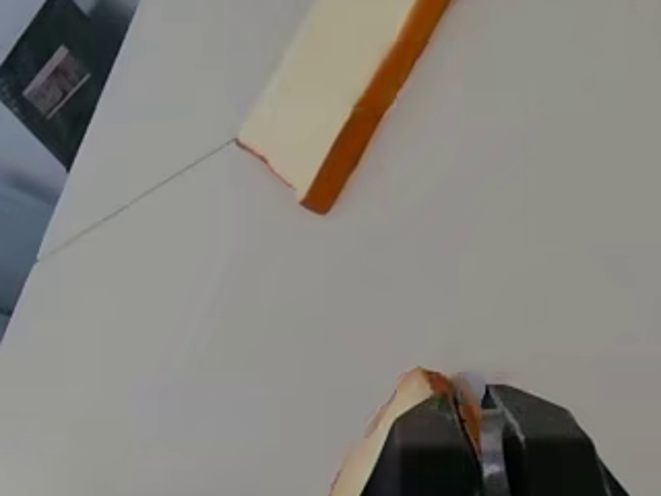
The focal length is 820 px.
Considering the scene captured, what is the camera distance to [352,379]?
251 mm

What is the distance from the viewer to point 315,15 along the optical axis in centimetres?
38.2

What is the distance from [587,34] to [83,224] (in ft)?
1.574

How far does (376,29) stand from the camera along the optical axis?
0.323 meters

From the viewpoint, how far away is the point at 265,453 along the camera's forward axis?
0.272 m

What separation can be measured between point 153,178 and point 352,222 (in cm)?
26.9

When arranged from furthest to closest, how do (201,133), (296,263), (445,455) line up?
(201,133) → (296,263) → (445,455)

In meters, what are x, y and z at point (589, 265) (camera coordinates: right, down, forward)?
(0.062, 0.004, 0.192)

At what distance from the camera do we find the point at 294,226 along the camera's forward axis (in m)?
0.335

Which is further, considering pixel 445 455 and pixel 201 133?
pixel 201 133

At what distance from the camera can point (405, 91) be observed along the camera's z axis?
1.006 ft

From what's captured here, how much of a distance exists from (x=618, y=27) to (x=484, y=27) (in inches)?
2.54

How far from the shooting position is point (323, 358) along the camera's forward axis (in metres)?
0.271

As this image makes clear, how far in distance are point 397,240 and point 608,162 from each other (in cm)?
8.1

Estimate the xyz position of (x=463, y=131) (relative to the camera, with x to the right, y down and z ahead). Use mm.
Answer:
(42, -37, 264)

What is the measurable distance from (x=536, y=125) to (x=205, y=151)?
26.7cm

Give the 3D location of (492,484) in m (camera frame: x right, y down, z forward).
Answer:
(0.016, 0.023, 0.077)

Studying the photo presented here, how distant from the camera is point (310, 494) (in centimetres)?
24.2

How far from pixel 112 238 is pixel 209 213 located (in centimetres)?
16.5

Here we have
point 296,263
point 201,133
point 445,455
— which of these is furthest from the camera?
point 201,133

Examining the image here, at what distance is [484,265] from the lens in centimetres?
22.4
